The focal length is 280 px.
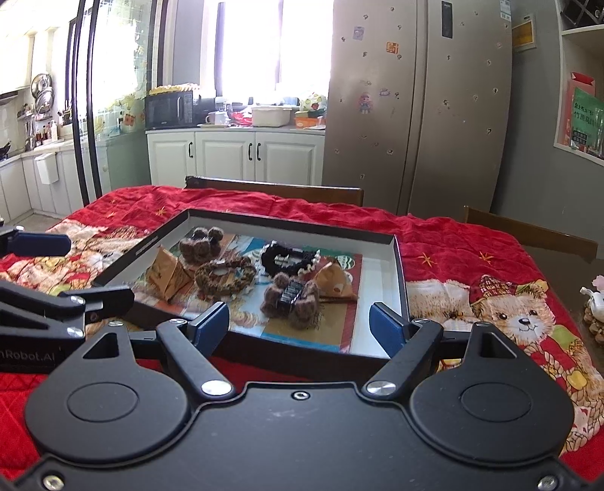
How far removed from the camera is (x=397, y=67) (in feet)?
3.412

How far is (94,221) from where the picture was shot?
45.3 cm

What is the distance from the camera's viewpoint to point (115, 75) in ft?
4.935

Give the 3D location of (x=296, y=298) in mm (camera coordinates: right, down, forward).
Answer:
(-4, 57, 260)

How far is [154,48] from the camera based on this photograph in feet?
5.566

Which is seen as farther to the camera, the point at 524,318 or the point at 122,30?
the point at 122,30

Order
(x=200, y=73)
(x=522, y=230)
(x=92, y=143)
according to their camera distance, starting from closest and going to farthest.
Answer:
(x=522, y=230)
(x=92, y=143)
(x=200, y=73)

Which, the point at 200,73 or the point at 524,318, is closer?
the point at 524,318

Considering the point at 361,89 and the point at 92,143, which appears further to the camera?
the point at 92,143

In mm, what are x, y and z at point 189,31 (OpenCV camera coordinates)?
(-906, -1686, 1720)

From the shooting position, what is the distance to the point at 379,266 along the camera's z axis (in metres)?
0.354

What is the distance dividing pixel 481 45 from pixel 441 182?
0.745 m

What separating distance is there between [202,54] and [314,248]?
2188 mm

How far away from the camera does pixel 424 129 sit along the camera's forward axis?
113.9 cm

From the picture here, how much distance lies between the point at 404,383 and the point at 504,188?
5.036ft

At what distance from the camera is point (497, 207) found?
4.015 ft

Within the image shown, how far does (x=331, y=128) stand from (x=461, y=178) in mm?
676

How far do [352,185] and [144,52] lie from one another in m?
1.981

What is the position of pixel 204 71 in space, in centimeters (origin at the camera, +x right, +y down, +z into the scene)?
(-76.2, -132.2, 187.7)

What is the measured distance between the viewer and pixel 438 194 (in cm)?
124.8

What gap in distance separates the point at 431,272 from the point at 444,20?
1.264 m

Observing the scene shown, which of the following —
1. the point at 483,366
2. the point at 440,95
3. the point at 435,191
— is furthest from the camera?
the point at 435,191

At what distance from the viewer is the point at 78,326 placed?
0.294ft
